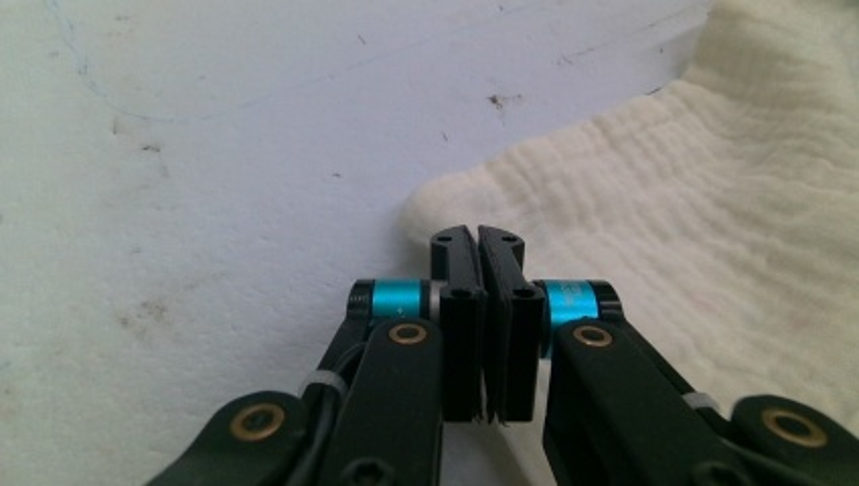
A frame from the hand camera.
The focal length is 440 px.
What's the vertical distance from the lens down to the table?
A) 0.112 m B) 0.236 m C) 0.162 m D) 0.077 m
A)
